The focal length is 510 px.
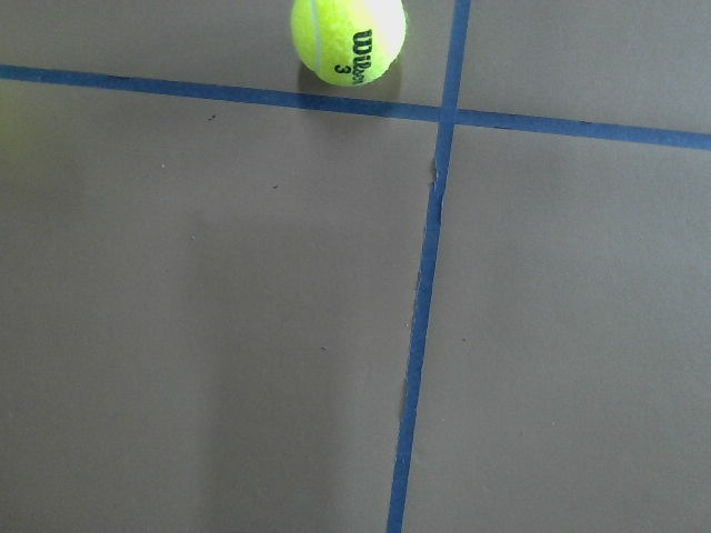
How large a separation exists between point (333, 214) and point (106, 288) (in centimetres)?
17.0

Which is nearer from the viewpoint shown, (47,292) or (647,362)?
(647,362)

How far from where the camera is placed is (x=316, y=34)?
0.948 feet

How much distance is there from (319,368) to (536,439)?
0.501 ft

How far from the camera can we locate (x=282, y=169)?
0.353 meters

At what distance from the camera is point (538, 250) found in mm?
341

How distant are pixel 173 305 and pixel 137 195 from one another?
8.2 cm

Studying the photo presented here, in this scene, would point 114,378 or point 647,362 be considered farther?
point 114,378

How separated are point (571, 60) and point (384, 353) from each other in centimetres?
23.0

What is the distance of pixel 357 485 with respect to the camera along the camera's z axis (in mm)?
353

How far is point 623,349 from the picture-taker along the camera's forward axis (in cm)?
33.8

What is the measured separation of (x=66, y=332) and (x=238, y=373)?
0.129 m

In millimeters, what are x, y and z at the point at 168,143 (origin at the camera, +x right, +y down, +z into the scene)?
(-132, -85, 359)

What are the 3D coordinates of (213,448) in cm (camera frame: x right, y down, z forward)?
(-10.0, 12.9, 36.0)

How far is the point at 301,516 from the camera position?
0.357 metres

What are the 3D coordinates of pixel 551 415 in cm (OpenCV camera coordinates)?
(13.0, 10.1, 34.2)

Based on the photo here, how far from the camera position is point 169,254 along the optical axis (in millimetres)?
360

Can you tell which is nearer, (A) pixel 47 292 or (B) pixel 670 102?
(B) pixel 670 102

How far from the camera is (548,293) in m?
0.341

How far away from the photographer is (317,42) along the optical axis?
11.48 inches

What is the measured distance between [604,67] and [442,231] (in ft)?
0.491
